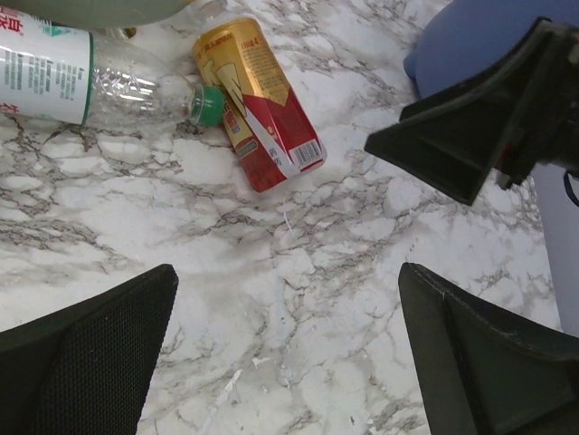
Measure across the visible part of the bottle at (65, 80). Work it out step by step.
True size ≈ 5.9 cm
Opposite edges: (58, 120), (75, 29)
Size in the image = √((75 − 58)² + (120 − 29)²) = 93 px
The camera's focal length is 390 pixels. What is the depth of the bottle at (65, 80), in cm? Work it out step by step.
Distance from the camera = focal length × true size / size in the image = 390 × 5.9 / 93 = 24.7 cm
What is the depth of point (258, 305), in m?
0.363
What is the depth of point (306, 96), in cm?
43.8
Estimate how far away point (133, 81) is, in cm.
27.4
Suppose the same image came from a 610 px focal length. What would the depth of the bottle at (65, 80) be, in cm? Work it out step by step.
Distance from the camera = focal length × true size / size in the image = 610 × 5.9 / 93 = 38.7 cm
